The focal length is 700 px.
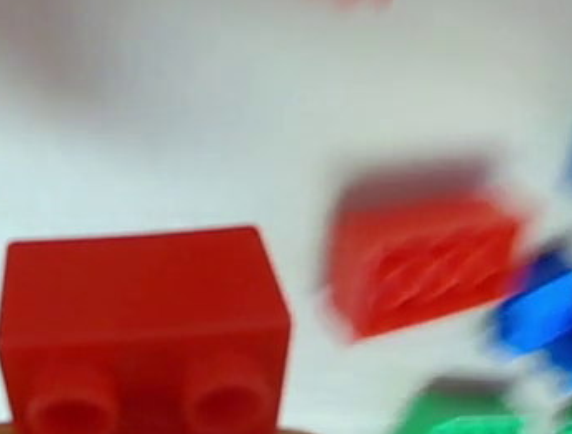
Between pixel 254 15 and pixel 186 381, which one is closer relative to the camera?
pixel 186 381

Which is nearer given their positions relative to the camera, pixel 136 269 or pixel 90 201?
pixel 136 269

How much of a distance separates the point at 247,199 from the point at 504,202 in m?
0.083

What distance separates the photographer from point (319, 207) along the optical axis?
0.195 metres

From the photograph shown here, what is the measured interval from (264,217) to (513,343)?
0.119 m

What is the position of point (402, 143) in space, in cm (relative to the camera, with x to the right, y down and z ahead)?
(3.4, -2.0, 19.9)

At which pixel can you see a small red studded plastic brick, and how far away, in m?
(143, 347), 0.071 m

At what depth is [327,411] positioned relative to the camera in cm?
23.8

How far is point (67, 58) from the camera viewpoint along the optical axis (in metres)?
0.147

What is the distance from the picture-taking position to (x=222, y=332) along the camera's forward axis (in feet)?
0.240

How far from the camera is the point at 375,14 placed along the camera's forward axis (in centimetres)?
17.7

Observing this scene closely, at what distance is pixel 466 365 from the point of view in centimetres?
26.2

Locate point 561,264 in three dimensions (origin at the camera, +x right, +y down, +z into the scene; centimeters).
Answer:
(10.6, 2.1, 24.8)

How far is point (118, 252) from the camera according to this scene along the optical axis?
81mm

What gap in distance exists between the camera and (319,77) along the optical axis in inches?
6.98

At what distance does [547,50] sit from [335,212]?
0.090 m

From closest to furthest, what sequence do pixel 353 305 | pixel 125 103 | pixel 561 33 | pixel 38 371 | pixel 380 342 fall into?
pixel 38 371
pixel 125 103
pixel 353 305
pixel 561 33
pixel 380 342
